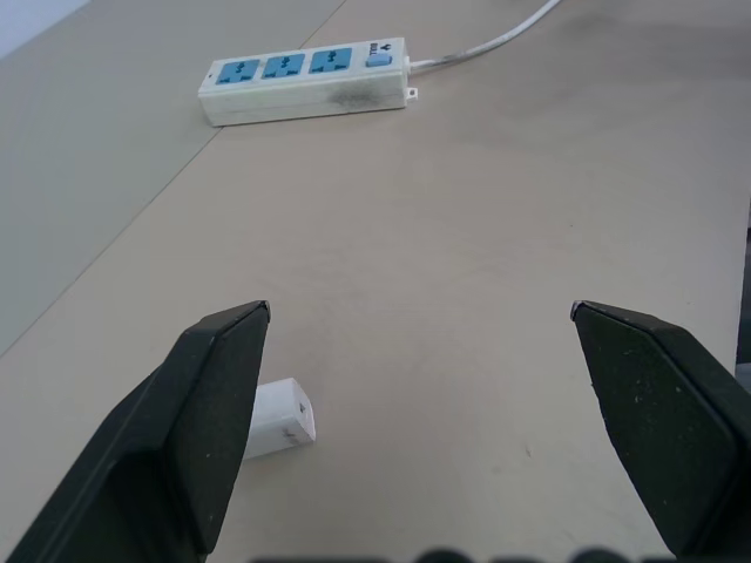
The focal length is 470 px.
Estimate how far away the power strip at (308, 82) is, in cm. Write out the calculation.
Real span ≈ 17.5 cm
Opposite edges: (198, 96), (407, 71)
Span in the image = √((407 - 198)² + (96 - 71)²) = 210 px
Distance from the camera = focal length · real span / span in the image = 470 · 17.5 / 210 = 39.2 cm
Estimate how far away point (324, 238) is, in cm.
31.0
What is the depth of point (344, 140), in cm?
36.9
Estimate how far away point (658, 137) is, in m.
0.318
